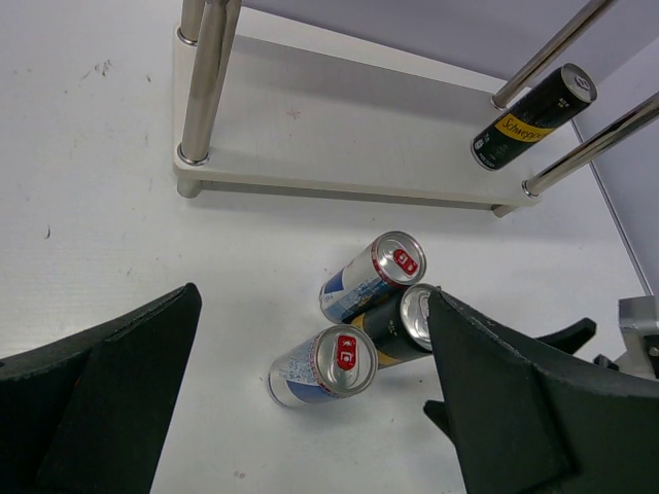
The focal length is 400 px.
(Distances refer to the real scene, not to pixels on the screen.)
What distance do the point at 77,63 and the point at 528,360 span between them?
544 millimetres

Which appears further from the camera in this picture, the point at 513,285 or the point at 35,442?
the point at 513,285

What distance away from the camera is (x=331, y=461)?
388mm

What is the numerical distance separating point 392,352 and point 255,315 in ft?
0.500

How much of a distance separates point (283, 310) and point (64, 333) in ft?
0.658

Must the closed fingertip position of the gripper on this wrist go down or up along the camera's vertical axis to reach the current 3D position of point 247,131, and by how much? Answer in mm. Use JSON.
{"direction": "up", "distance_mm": 143}

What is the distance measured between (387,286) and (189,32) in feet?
1.139

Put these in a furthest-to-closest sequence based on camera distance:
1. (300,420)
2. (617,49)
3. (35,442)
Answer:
1. (617,49)
2. (300,420)
3. (35,442)

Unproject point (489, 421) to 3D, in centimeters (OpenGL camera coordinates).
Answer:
(3.8, -4.0, -9.3)

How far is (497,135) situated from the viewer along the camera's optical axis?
20.18 inches

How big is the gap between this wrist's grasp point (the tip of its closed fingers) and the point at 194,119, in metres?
0.253

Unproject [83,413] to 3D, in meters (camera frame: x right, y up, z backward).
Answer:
(-0.050, -0.033, -0.081)

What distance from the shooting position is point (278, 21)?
59.8cm

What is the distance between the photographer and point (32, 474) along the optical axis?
71 mm

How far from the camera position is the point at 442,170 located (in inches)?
20.36

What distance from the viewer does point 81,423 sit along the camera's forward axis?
0.081 metres

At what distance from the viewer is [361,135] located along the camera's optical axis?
0.487 m

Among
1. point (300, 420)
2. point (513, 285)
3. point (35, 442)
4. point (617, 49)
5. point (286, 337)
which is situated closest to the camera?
point (35, 442)

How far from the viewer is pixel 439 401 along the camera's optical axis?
0.335 m

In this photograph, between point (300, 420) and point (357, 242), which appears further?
point (357, 242)

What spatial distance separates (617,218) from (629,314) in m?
0.613

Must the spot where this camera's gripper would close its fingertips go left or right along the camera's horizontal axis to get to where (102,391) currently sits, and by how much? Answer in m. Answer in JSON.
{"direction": "left", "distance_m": 0.044}

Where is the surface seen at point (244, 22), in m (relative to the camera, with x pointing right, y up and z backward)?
(-0.119, 0.324, -0.569)

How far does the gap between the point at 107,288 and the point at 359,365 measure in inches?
9.71

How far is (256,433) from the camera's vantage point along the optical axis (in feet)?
1.223

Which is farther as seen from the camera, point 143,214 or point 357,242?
point 357,242

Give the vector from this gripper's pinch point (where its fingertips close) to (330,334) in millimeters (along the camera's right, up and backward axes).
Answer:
(7, -45, -147)
